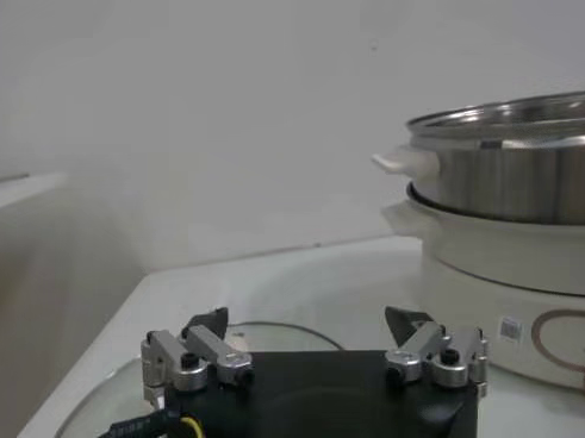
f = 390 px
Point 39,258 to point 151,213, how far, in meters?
About 0.235 m, straight-line.

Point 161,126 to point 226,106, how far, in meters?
About 0.116 m, straight-line.

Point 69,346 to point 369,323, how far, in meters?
About 0.636 m, straight-line.

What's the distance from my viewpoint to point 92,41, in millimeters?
The camera is 614 mm from point 92,41.

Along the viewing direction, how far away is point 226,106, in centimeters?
64.9 cm from the camera.

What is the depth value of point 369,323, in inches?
18.2 in.

